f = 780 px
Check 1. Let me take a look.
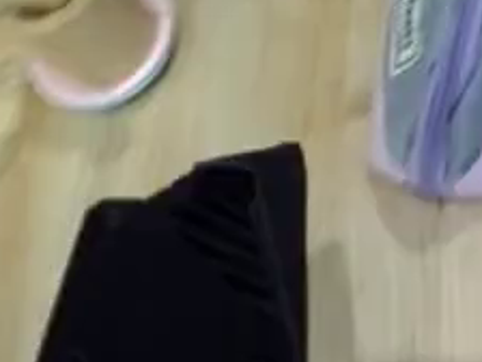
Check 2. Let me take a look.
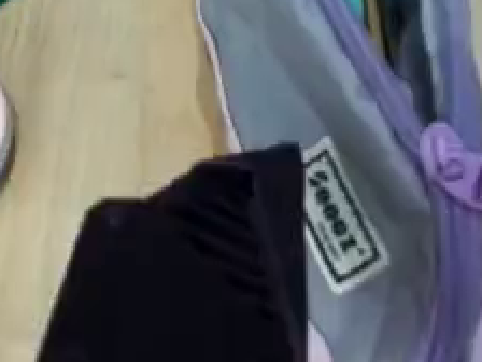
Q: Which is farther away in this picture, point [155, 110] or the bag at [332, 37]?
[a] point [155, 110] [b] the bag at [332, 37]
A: a
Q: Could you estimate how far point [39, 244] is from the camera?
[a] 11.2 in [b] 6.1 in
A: a
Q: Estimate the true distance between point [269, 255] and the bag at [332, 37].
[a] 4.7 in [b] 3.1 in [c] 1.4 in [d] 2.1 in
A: b
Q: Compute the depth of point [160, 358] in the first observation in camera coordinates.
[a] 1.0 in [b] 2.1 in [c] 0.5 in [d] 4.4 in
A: d
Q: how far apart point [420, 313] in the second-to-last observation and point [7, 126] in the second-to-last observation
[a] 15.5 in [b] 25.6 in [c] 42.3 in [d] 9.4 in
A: d
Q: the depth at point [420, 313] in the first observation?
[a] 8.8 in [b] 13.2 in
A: b
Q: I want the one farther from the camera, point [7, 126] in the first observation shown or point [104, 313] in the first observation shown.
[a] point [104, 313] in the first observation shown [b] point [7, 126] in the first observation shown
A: b
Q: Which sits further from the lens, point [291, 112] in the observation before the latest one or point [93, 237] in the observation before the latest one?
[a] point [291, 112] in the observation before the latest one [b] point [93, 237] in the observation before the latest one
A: a
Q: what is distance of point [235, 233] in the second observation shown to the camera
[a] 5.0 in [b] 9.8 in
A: a
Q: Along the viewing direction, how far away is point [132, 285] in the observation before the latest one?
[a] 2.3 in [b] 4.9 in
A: b
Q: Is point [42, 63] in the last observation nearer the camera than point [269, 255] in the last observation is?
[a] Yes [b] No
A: b
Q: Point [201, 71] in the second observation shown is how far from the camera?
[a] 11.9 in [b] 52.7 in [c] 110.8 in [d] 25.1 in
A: a
